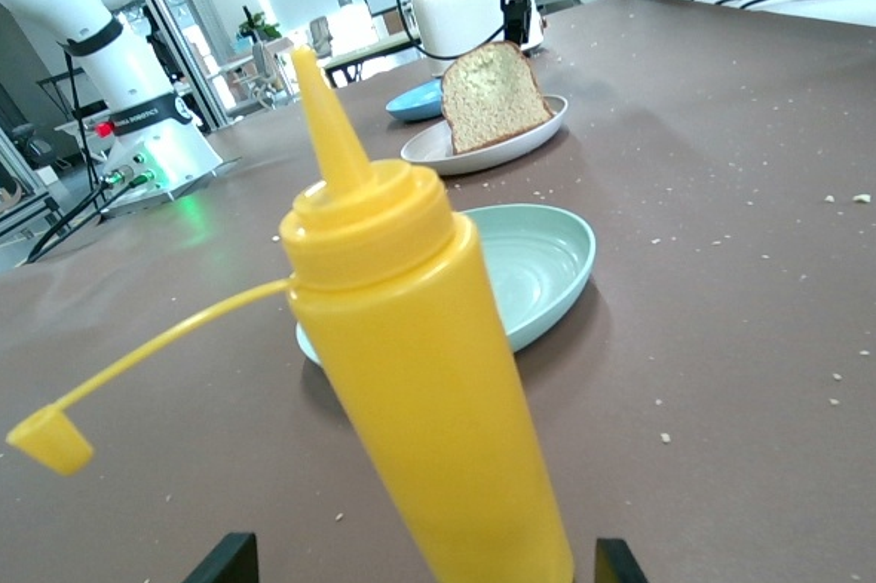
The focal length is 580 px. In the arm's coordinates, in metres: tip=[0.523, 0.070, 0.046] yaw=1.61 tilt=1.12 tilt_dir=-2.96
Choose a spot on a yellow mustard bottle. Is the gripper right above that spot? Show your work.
Yellow mustard bottle: at (420, 396)
Spot straight below the gripper: (431, 549)
Gap right in the picture ≈ 0.018 m
Gap up in the picture ≈ -0.003 m
Picture right, in the arm's axes = (cos(yaw), sin(yaw)) = (cos(1.61), sin(1.61)) = (-0.039, 0.999)
Picture up, in the arm's axes = (-sin(yaw), cos(yaw)) = (-0.999, -0.039)
Move = gap right × picture right + gap up × picture up = 0.018 × (-0.039, 0.999) + (-0.003) × (-0.999, -0.039) = (0.002, 0.018) m
Goal = tip + move = (0.523, 0.070) + (0.002, 0.018) = (0.525, 0.088) m
Distance to move = √(0.002² + 0.018²) = 0.018 m
Lined up (within 0.02 m)? 0.018 < 0.02, so yes
